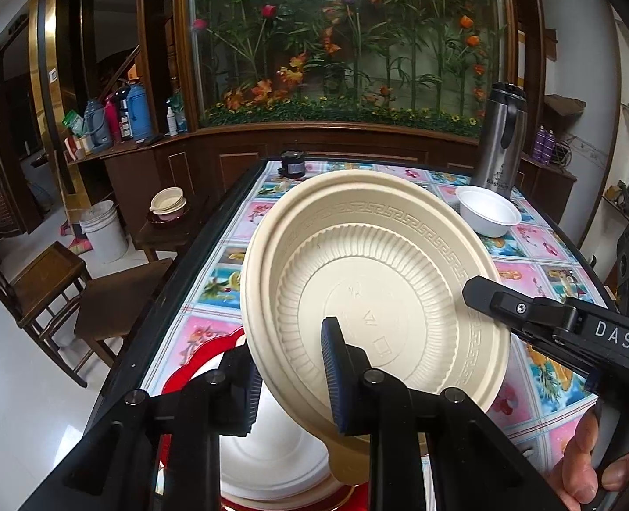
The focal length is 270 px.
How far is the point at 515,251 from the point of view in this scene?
0.419m

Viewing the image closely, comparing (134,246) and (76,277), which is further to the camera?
(134,246)

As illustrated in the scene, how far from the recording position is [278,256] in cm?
11.8

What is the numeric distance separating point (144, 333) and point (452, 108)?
5.422ft

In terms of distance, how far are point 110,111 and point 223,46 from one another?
909 millimetres

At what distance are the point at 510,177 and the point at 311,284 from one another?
0.679 metres

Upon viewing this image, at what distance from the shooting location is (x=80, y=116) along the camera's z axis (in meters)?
1.082

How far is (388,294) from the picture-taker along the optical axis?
0.156m

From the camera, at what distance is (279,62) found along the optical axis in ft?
3.622

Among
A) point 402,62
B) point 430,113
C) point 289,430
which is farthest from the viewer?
point 430,113

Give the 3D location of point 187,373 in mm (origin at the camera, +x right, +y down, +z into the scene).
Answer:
(-109, 103, 202)

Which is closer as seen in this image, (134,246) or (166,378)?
(166,378)

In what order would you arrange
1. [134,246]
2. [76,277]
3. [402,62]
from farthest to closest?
[134,246] → [402,62] → [76,277]

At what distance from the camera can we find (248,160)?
4.535ft

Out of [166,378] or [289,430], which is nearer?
[289,430]

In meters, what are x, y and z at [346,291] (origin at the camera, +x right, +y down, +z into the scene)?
(0.018, 0.020, 0.150)

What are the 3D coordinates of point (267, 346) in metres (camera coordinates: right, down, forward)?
(-0.015, 0.030, 0.086)

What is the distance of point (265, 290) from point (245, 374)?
0.105 ft

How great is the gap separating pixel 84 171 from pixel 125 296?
1465 millimetres

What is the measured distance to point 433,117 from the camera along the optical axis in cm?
124.2

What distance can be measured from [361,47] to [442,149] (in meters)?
0.682

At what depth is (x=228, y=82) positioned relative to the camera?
3.890 ft

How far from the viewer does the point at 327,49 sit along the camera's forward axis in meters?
1.052
